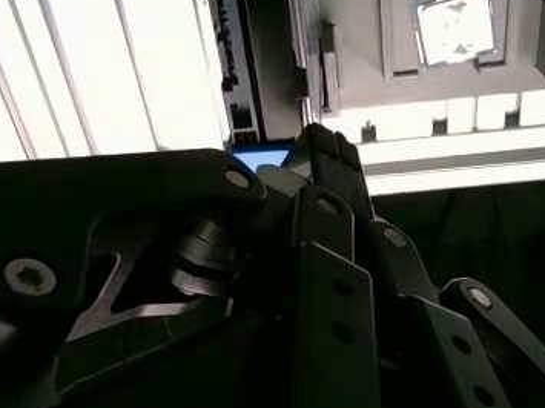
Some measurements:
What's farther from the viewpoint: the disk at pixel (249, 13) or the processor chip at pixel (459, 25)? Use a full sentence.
Checking the disk at pixel (249, 13) against the processor chip at pixel (459, 25), the farther from the camera turns out to be the processor chip.
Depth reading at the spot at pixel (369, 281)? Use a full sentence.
The camera is separated from the spot at pixel (369, 281) by 3.9 inches.
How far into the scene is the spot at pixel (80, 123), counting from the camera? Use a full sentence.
In camera coordinates, the spot at pixel (80, 123) has a depth of 13.8 inches.
